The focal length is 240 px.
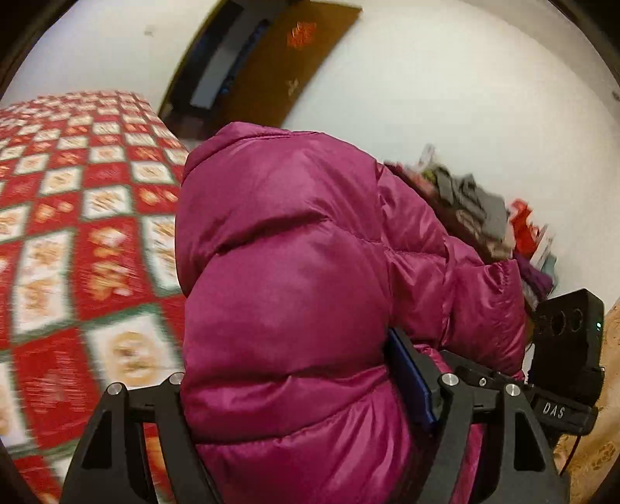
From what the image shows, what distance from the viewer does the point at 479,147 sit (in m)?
1.109

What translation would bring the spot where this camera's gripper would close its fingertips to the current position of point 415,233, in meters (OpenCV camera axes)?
(0.061, -0.055, 0.002)

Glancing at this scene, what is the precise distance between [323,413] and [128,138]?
69.4cm

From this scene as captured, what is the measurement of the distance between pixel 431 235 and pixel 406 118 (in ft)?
5.513

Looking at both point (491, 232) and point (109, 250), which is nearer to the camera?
point (109, 250)

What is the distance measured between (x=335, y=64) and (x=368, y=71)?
347mm

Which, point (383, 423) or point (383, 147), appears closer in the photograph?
point (383, 423)

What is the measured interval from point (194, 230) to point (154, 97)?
241.5 cm

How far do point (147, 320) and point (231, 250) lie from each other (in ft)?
0.629

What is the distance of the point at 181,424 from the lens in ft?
0.166

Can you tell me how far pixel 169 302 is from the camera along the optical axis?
230 millimetres

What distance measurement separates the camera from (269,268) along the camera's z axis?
0.076 m

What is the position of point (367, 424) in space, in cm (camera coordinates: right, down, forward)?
(1.9, 5.4, 6.9)

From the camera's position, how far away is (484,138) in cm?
107.0

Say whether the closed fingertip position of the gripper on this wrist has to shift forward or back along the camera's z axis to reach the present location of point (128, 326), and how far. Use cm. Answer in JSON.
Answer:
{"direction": "forward", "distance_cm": 5.1}

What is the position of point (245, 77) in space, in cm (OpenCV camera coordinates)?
(-72.0, -204.0, 188.7)

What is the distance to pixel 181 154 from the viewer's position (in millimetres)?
484

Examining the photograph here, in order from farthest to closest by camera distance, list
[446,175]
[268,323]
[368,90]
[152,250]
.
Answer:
[368,90]
[446,175]
[152,250]
[268,323]

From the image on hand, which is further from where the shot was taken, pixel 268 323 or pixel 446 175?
pixel 446 175

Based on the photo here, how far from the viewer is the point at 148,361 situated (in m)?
0.173

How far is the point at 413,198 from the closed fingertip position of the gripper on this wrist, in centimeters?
10.4

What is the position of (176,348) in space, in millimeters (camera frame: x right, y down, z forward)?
(-134, 80, 199)

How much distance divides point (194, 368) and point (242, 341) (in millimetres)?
21

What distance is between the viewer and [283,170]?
0.093 metres

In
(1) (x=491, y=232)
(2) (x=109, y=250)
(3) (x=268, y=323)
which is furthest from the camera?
(1) (x=491, y=232)

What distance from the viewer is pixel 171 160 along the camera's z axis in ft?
1.445

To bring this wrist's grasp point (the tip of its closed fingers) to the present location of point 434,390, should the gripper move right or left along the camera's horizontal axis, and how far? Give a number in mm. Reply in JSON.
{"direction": "right", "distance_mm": 44}
